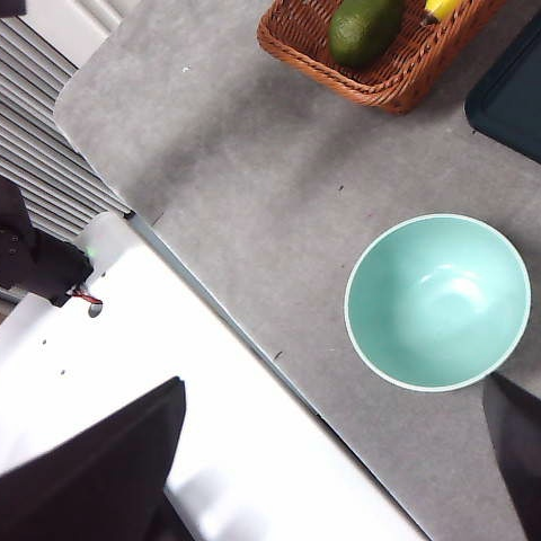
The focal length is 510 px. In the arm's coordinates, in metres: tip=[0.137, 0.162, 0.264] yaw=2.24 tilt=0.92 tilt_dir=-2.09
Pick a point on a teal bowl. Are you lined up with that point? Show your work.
Teal bowl: at (436, 307)
Where the gripper would land if lowered straight down: (502, 476)
Error right in the picture: about -0.030 m
Error up in the picture: about 0.115 m
Picture right, in the arm's axes = (cos(yaw), sin(yaw)) = (cos(2.24), sin(2.24)) = (-0.620, 0.784)
Picture up, in the arm's axes = (-sin(yaw), cos(yaw)) = (-0.784, -0.620)
Move = error right * picture right + error up * picture up = -0.030 * (-0.620, 0.784) + 0.115 * (-0.784, -0.620) = (-0.072, -0.095) m
Target = tip + move = (0.137, 0.162) + (-0.072, -0.095) = (0.065, 0.067) m
Length of the move = sqrt((-0.072)^2 + (-0.095)^2) = 0.119 m
Lined up (within 0.02 m)? 0.119 >= 0.02, so no
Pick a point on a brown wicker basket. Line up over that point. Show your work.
Brown wicker basket: at (397, 81)
Where the gripper would land if lowered straight down: (502, 476)
Error right in the picture: about -0.031 m
Error up in the picture: about 0.282 m
Picture right, in the arm's axes = (cos(yaw), sin(yaw)) = (cos(2.24), sin(2.24)) = (-0.620, 0.784)
Picture up, in the arm's axes = (-sin(yaw), cos(yaw)) = (-0.784, -0.620)
Move = error right * picture right + error up * picture up = -0.031 * (-0.620, 0.784) + 0.282 * (-0.784, -0.620) = (-0.202, -0.199) m
Target = tip + move = (0.137, 0.162) + (-0.202, -0.199) = (-0.065, -0.037) m
Length of the move = sqrt((-0.202)^2 + (-0.199)^2) = 0.284 m
Lined up before moving (within 0.02 m)? 0.284 >= 0.02, so no
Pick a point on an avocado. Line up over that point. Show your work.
Avocado: at (364, 27)
Where the gripper would land if lowered straight down: (502, 476)
Error right in the picture: about -0.061 m
Error up in the picture: about 0.368 m
Picture right, in the arm's axes = (cos(yaw), sin(yaw)) = (cos(2.24), sin(2.24)) = (-0.620, 0.784)
Picture up, in the arm's axes = (-sin(yaw), cos(yaw)) = (-0.784, -0.620)
Move = error right * picture right + error up * picture up = -0.061 * (-0.620, 0.784) + 0.368 * (-0.784, -0.620) = (-0.251, -0.276) m
Target = tip + move = (0.137, 0.162) + (-0.251, -0.276) = (-0.114, -0.114) m
Length of the move = sqrt((-0.251)^2 + (-0.276)^2) = 0.373 m
Lined up before moving (within 0.02 m)? 0.373 >= 0.02, so no
